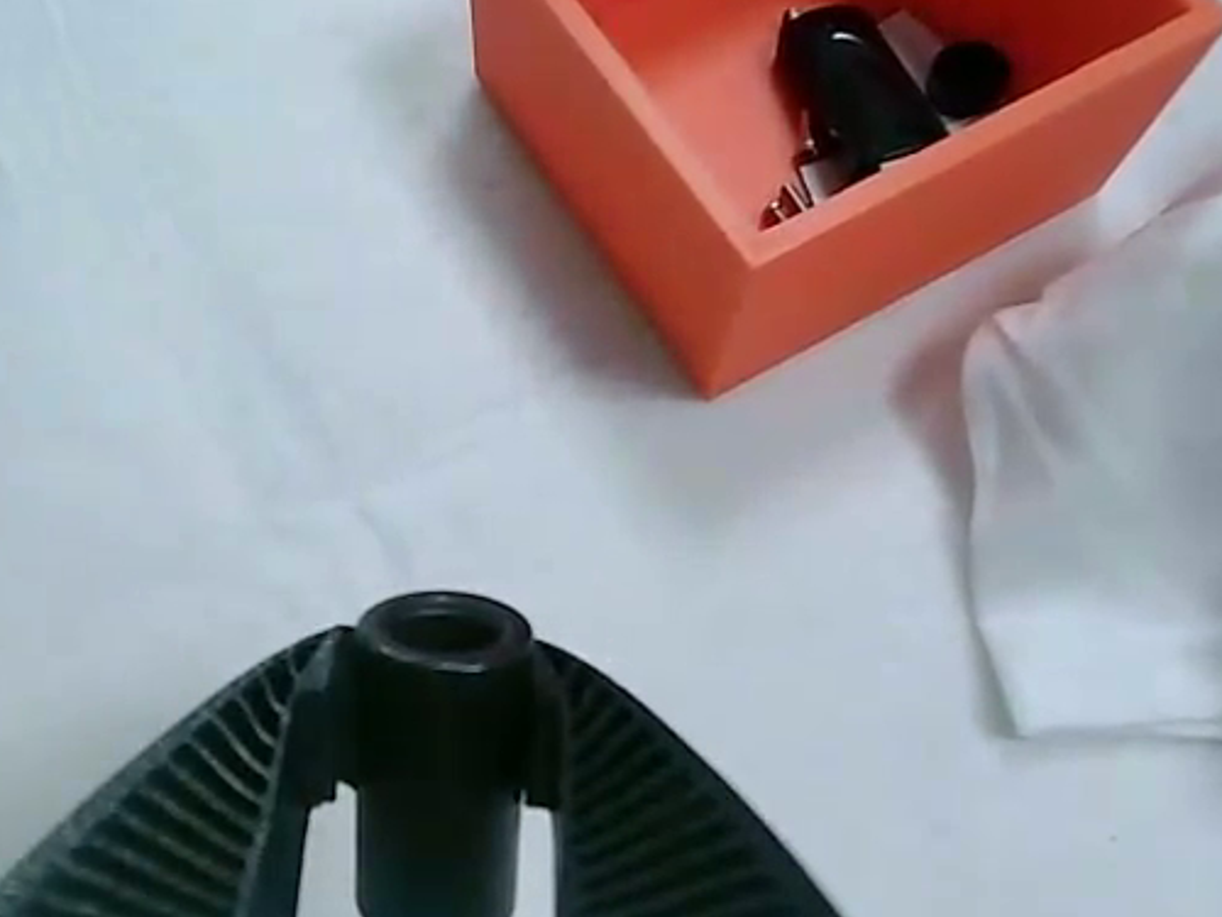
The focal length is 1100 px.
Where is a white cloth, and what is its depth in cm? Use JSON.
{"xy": [1096, 385], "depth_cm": 19.2}
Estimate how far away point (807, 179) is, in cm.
23.4
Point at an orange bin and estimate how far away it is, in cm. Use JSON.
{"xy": [563, 28], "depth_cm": 19.9}
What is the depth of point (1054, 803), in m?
0.192
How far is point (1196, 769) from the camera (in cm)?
19.3
